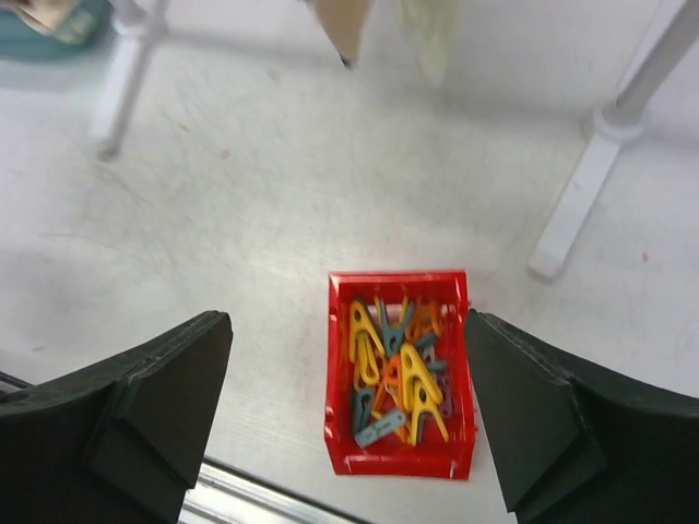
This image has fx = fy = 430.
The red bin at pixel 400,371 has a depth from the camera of 39 centimeters.
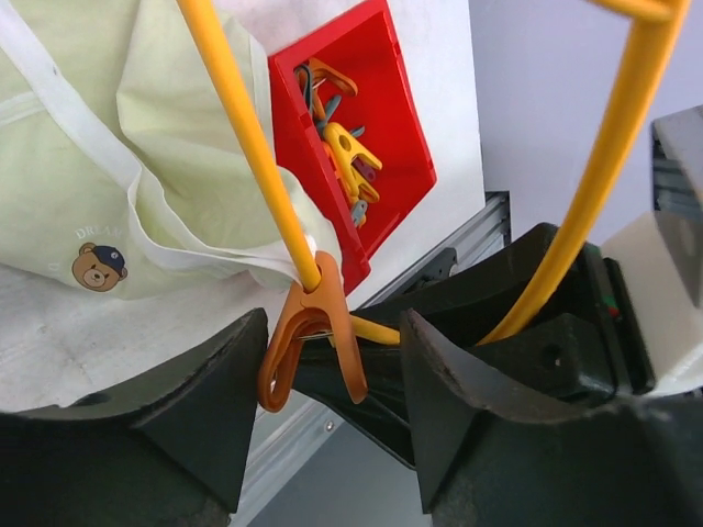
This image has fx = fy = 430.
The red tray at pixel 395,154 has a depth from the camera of 34 centimeters.
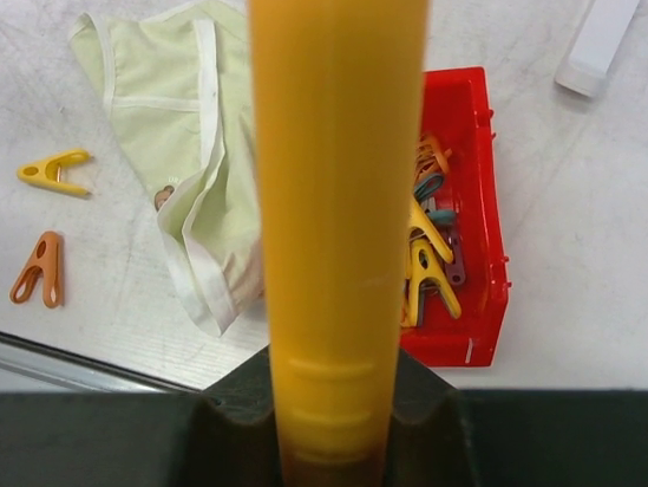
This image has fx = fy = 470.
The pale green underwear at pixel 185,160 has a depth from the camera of 36 centimeters.
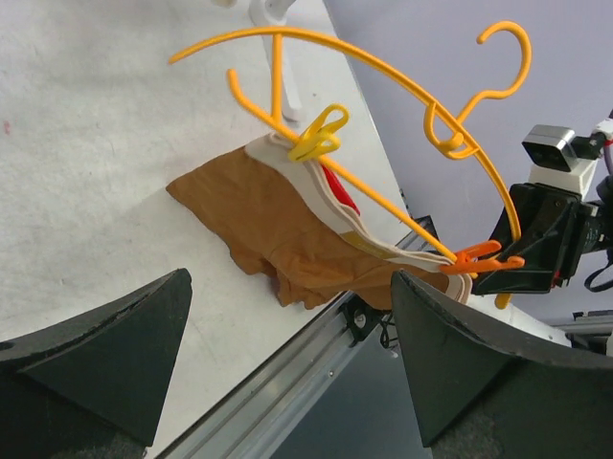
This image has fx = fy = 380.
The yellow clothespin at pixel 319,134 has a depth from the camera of 26 centimeters.
